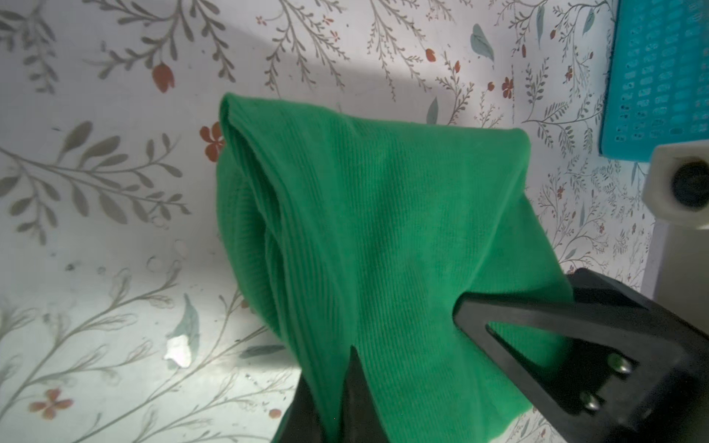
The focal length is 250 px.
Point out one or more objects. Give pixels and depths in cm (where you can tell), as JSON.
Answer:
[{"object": "ribbed green cloth", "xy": [383, 215], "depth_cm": 10.6}, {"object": "turquoise mesh basket", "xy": [661, 76]}]

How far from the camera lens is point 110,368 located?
0.334 ft

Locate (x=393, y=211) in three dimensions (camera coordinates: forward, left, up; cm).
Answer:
(10.8, -1.6, 0.4)

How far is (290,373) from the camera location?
148 millimetres

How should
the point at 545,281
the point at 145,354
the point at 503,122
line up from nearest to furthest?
the point at 145,354
the point at 545,281
the point at 503,122

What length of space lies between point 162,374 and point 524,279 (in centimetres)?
18.3

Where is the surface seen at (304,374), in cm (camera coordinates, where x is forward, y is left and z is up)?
(6.4, 1.3, -3.7)

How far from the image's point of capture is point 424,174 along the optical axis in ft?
0.375

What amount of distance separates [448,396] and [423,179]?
93 mm

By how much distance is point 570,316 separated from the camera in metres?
0.122

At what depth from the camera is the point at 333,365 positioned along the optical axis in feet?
0.217

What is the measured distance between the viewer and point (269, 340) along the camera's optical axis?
0.454 feet

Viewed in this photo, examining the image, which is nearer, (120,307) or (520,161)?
(120,307)

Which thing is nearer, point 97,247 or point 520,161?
point 97,247

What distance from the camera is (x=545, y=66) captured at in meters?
0.248

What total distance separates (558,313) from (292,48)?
177 mm

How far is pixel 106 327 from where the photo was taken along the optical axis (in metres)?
0.099

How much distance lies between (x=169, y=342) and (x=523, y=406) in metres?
0.185
